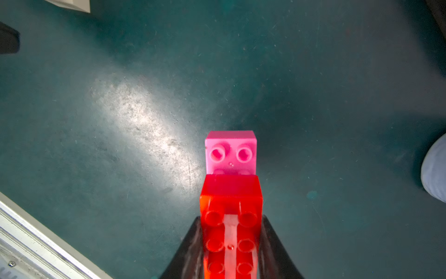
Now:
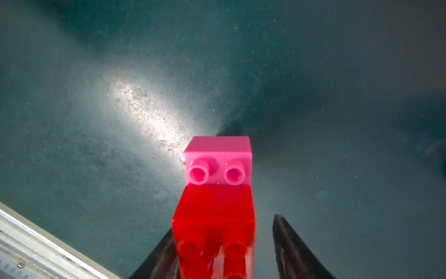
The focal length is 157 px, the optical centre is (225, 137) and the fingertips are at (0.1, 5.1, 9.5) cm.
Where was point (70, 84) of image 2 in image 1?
[96, 85]
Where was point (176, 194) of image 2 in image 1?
[181, 191]
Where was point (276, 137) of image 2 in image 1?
[274, 141]
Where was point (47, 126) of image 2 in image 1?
[68, 122]
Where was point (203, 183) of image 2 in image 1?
[220, 161]
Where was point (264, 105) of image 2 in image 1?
[265, 113]
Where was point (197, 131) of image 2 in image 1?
[205, 132]
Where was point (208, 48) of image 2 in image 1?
[221, 63]
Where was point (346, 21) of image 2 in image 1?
[330, 50]
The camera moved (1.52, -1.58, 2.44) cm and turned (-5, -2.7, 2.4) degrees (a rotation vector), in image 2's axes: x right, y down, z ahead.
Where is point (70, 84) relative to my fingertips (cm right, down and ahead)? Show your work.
In image 1: (96, 85)
Lens distortion: small
Corrected for the turn = (96, 85) rotated by (5, 2.7, -2.4) degrees = (102, 77)
Disparity in x = 102 - 70 = 32 px
Pixels from centre = 102 - 225 = -123 px
Depth = (focal length * move right - pixels from centre * move ahead) / disparity = (157 * 1.52 - (-123) * 2.44) / 32 = (238.64 - (-300.12)) / 32 = 538.76 / 32 = 16.8 cm
Right of the camera ≈ -16.8 cm
Down from the camera ≈ -5.3 cm
Offset = (right, down, depth) - fingertips = (-16.8, -5.3, 16.8) - (0.1, 5.1, 9.5) = (-16.9, -10.4, 7.3) cm
Would the fingertips close on that exact spot? no
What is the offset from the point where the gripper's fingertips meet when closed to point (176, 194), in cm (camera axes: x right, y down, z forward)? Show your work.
In image 1: (181, 191)
Lens distortion: small
Corrected for the turn = (181, 191) rotated by (5, 2.7, -2.4) degrees = (192, 177)
Disparity in y = 177 - 194 = -17 px
Pixels from centre = 177 - 137 = 40 px
Depth = (focal length * move down - pixels from centre * move ahead) / disparity = (157 * (-1.58) - 40 * 2.44) / (-17) = (-248.06 - 97.6) / (-17) = -345.66 / (-17) = 20.3 cm
Right of the camera ≈ -6.4 cm
Down from the camera ≈ 7.0 cm
Offset = (right, down, depth) - fingertips = (-6.4, 7.0, 20.3) - (0.1, 5.1, 9.5) = (-6.5, 1.9, 10.8) cm
Would the fingertips close on that exact spot? no
